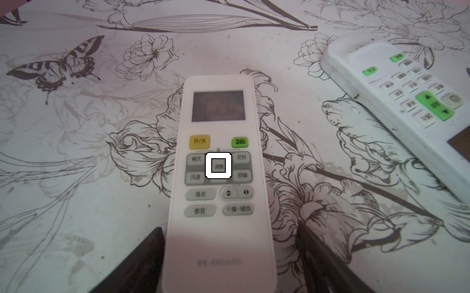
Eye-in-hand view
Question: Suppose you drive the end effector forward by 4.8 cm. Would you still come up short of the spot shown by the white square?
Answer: nope

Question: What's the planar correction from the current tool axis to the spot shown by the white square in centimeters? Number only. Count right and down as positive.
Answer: -0.6, -3.2

